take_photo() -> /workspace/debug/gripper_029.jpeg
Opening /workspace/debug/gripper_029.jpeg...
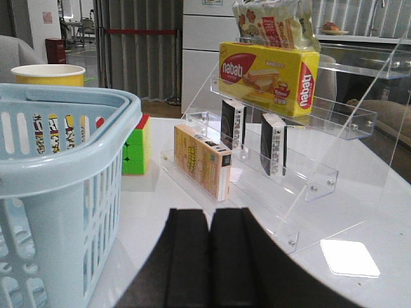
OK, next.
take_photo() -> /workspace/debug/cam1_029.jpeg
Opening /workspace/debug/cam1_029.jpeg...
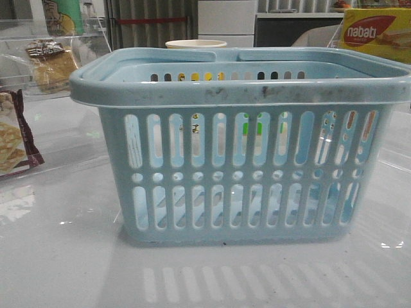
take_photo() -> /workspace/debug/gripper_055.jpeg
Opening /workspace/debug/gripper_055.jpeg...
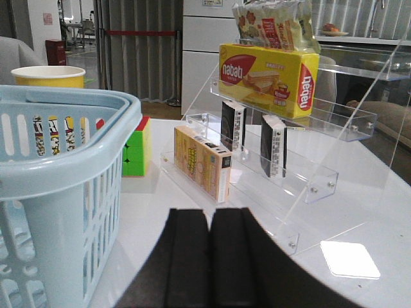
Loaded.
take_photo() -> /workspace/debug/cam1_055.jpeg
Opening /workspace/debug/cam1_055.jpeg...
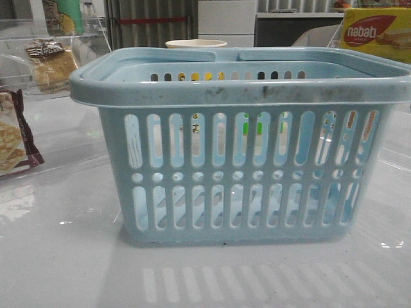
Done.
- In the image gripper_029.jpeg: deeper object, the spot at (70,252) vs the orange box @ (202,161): the orange box @ (202,161)
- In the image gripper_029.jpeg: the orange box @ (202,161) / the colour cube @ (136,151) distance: 12.8 cm
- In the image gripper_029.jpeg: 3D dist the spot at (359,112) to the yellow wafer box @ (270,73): 14.5 cm
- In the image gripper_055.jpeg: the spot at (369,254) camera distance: 41.0 cm
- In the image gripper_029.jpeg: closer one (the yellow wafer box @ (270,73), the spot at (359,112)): the spot at (359,112)
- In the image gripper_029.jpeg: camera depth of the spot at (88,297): 30.0 cm
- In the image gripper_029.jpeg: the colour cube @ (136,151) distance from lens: 55.9 cm
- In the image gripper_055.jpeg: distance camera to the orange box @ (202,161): 51.3 cm
